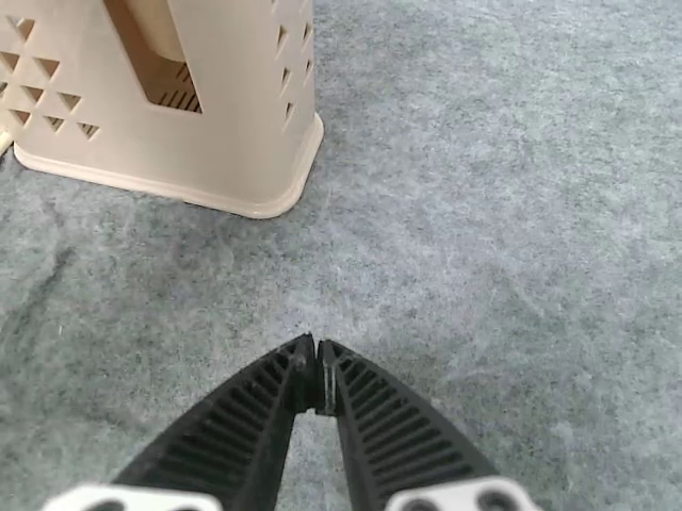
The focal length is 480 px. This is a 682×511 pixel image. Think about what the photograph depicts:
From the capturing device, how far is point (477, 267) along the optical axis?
200 mm

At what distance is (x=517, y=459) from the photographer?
16.4cm

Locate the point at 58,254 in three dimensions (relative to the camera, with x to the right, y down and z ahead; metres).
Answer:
(-0.122, -0.001, 0.200)

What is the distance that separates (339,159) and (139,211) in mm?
93

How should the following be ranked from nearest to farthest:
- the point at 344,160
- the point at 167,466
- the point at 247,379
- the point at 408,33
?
the point at 167,466 → the point at 247,379 → the point at 344,160 → the point at 408,33

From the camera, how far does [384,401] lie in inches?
4.03

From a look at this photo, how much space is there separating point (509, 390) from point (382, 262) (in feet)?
0.227

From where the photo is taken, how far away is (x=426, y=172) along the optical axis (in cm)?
22.6

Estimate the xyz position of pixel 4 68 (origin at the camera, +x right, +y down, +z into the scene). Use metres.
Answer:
(-0.126, -0.068, 0.173)

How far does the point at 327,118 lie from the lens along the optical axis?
242 millimetres

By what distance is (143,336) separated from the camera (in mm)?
184

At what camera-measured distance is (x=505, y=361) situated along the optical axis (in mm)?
181

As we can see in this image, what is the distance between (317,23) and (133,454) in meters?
0.245

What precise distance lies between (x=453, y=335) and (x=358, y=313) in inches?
1.48

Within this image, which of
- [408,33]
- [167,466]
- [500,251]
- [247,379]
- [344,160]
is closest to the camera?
[167,466]

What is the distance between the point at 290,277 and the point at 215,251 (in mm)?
34

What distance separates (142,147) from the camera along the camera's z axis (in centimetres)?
19.3

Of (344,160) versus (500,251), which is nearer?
(500,251)

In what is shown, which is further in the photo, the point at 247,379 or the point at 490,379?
the point at 490,379

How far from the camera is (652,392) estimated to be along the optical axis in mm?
176

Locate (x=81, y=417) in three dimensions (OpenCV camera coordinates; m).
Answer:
(-0.095, 0.056, 0.168)

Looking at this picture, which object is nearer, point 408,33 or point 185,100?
point 185,100

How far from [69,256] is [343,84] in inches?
6.08
